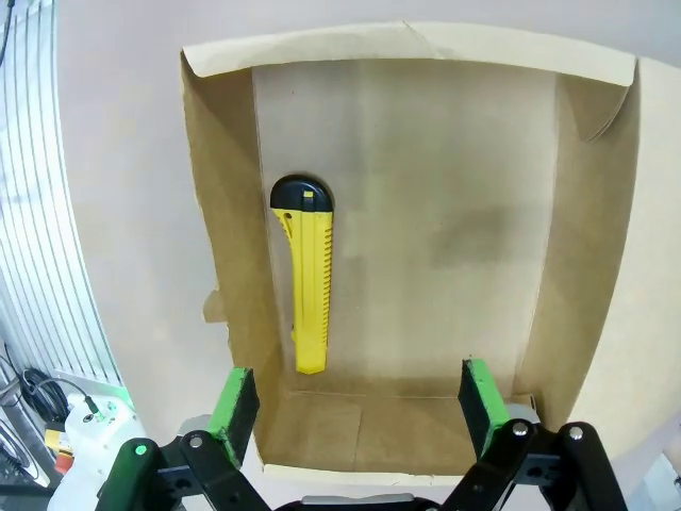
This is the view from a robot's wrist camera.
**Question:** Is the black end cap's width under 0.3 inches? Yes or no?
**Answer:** no

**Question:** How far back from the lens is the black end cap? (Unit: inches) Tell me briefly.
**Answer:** Roughly 9 inches.

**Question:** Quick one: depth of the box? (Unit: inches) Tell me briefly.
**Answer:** Depth: 7 inches.

